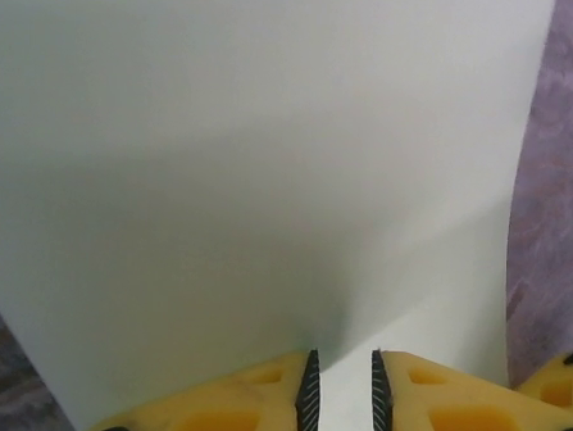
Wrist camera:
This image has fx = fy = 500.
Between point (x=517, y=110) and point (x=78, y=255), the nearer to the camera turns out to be point (x=78, y=255).
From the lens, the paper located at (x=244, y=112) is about 81 mm away.
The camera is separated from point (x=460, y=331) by 127 mm.
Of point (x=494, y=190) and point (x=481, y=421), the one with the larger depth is point (x=494, y=190).
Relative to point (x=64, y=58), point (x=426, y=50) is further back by 35 mm.
